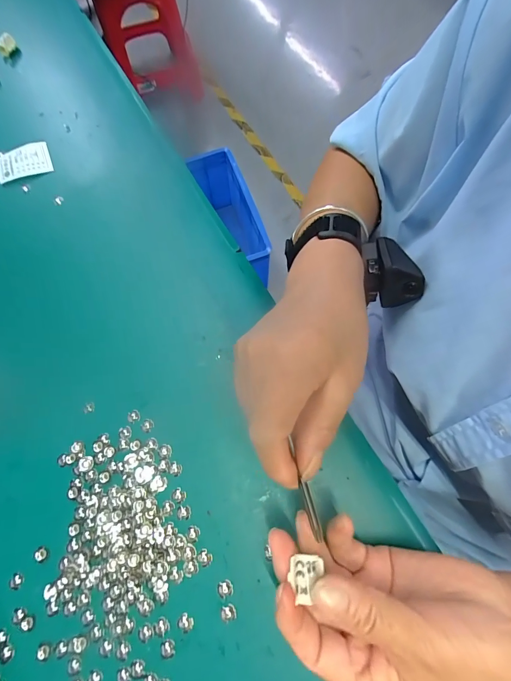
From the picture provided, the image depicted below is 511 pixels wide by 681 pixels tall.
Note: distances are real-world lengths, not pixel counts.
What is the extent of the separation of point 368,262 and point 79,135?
0.343m

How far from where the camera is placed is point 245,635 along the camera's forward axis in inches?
8.70

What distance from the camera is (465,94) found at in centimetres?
18.4

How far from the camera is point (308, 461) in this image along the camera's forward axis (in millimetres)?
178

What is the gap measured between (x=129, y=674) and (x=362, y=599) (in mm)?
168

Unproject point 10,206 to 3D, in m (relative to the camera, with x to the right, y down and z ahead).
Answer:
(-0.247, -0.136, 0.330)

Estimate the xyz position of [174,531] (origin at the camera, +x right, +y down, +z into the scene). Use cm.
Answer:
(-5.8, 13.7, 24.0)

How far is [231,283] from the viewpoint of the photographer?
0.306m

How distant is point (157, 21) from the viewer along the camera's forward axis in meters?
1.354

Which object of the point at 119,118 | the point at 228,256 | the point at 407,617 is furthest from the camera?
the point at 119,118

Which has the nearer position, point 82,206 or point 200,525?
point 200,525

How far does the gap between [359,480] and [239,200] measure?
1013 mm

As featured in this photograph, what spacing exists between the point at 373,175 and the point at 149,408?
10.61 inches

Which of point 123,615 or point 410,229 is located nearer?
point 123,615

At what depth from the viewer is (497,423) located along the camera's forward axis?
212mm

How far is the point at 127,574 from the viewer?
231mm

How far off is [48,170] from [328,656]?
461mm

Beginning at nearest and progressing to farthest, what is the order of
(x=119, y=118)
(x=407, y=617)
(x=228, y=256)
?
(x=407, y=617) < (x=228, y=256) < (x=119, y=118)

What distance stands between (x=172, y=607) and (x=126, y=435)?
4.78 inches

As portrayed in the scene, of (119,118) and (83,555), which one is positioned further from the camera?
(119,118)

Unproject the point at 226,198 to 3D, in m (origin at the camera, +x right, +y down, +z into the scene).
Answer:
(-0.104, -0.495, 1.150)

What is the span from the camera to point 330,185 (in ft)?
0.942

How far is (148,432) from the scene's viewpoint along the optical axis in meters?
0.263
